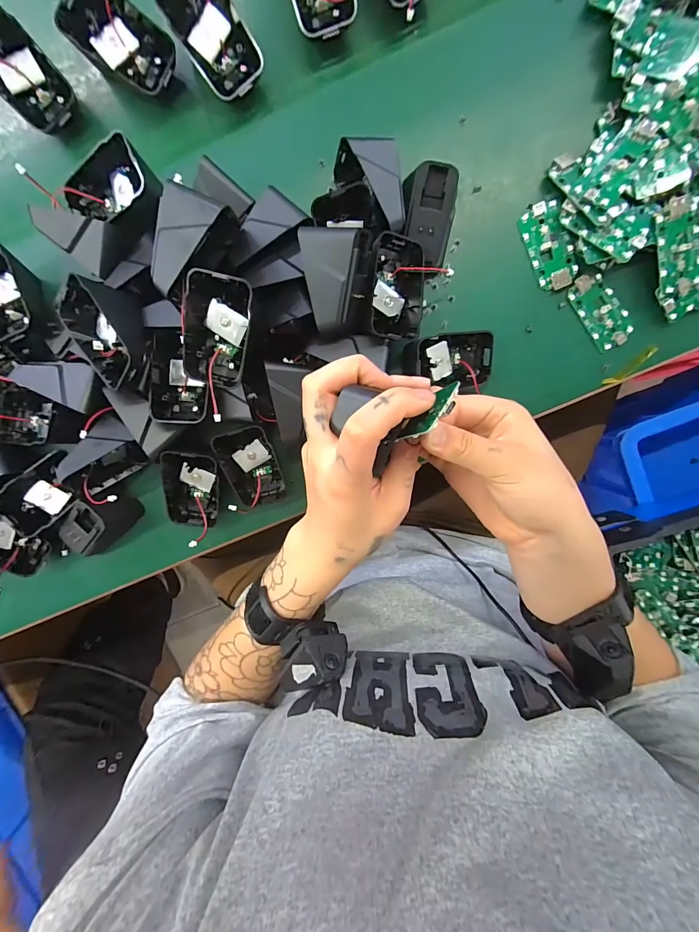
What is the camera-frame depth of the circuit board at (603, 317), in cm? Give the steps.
Edges: (577, 277), (622, 345)
Real size parallel to the image plane ~ 6.5 cm
Apparent size = sqrt((622 - 577)**2 + (345 - 277)**2) = 82 px
Focal length ~ 370 px
Depth = focal length * real size / apparent size = 370 * 6.5 / 82 = 29.3 cm
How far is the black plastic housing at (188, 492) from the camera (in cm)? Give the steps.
Edges: (189, 453), (189, 525)
Real size parallel to the image plane ~ 6.0 cm
Apparent size = 525 - 453 = 72 px
Depth = focal length * real size / apparent size = 370 * 6.0 / 72 = 30.8 cm
